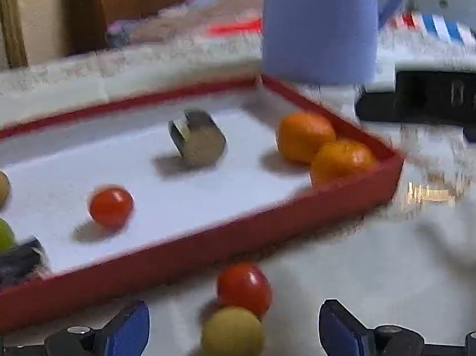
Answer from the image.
Question: Moving your eyes upward from the bottom of the picture, which do you hit first: the red tomato seen at <110, 205> or the yellowish round fruit seen at <232, 340>? Format: JSON
Answer: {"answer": "the yellowish round fruit"}

Question: In a horizontally flipped copy of this photo, which side of the yellowish round fruit seen at <232, 340> would the red tomato seen at <110, 205> be on: left or right? Format: JSON
Answer: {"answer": "right"}

Question: In the camera's view, which way would the red tomato seen at <110, 205> need to slide to line up with the yellowish round fruit seen at <232, 340>: left or right? Format: JSON
Answer: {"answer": "right"}

